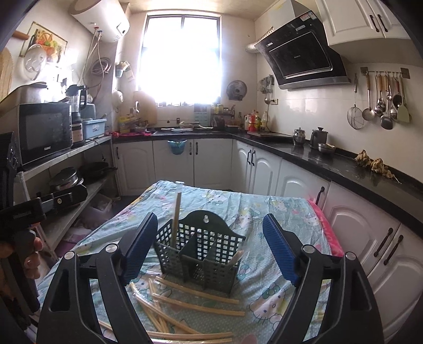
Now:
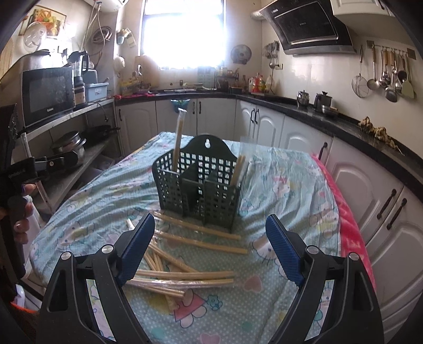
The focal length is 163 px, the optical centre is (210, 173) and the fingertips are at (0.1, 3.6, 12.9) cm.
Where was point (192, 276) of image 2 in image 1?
[195, 337]
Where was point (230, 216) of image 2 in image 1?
[229, 282]
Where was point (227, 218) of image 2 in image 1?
[226, 284]
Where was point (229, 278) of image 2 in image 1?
[228, 337]
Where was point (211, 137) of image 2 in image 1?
[209, 213]
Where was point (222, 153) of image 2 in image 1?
[220, 229]
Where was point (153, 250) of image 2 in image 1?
[158, 314]
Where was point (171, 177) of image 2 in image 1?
[172, 252]
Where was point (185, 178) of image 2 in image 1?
[185, 255]
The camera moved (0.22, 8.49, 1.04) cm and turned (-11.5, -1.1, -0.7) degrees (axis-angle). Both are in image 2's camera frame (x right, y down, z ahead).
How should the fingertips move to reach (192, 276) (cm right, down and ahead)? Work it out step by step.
In image 1: (195, 337)
Lens distortion: too large to triangulate
Depth ≈ 21.4 cm
Right of the camera ≈ -2.7 cm
Down from the camera ≈ 15.8 cm
From the fingertips = (right, down, depth) − fingertips = (-2.7, 15.8, 21.4) − (0.1, 3.6, 12.9) = (-2.8, 12.2, 8.5) cm
If I closed now, would that point be between the fingertips? no
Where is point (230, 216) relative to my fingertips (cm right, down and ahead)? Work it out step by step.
In image 1: (229, 282)
Lens distortion: too large to triangulate
Depth ≈ 29.1 cm
Right of the camera ≈ 3.8 cm
Down from the camera ≈ 7.8 cm
From the fingertips = (right, down, depth) − fingertips = (3.8, 7.8, 29.1) − (0.1, 3.6, 12.9) = (3.7, 4.2, 16.2) cm
If I closed now, would that point be between the fingertips? no
